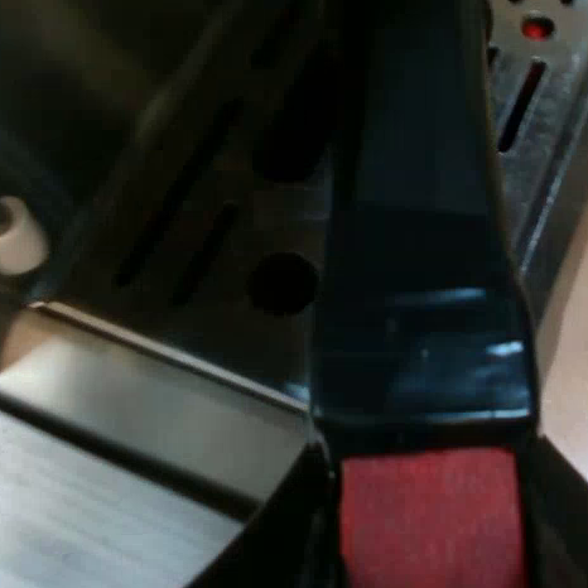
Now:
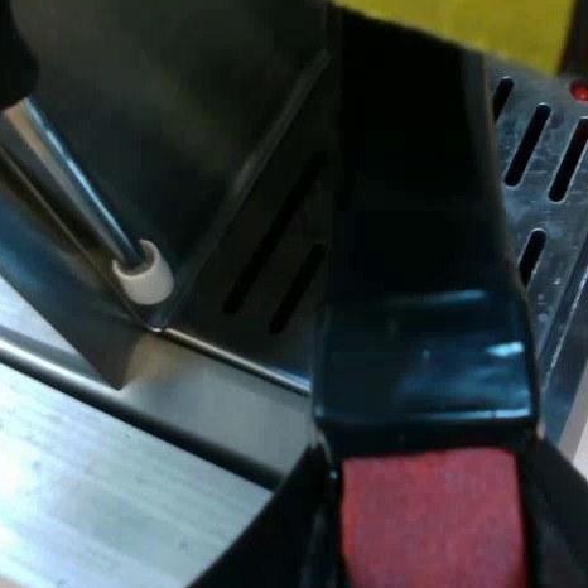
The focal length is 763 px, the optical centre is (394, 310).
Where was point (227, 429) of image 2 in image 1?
[123, 419]
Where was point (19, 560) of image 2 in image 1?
out of view
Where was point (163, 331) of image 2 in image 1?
[45, 306]
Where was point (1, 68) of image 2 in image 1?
out of view
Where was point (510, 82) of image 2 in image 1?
hidden
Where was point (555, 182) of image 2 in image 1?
[504, 131]
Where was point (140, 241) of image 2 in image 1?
[1, 198]
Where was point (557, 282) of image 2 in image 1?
hidden
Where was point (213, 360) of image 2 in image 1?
[106, 339]
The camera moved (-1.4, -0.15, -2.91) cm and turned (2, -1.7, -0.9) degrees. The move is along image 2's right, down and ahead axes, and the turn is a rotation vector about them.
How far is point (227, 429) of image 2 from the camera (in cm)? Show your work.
Same point in image 1: (123, 419)
Lens distortion: small
Corrected for the turn = (123, 419) rotated by (-2, 1.7, 0.9) degrees = (145, 441)
Shift in x = 145 - 227 = -82 px
Pixels from centre = 145 - 394 = -249 px
Depth = (focal length · move right - pixels from centre · move ahead) / shift = (763 · (-1.4) - (-249) · (-2.91)) / (-82) = (-1068.2 - 724.59) / (-82) = -1792.79 / (-82) = 21.9 cm
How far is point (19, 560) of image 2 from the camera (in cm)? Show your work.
Same point in image 1: out of view, so can't triangulate
Depth ≈ 20.6 cm
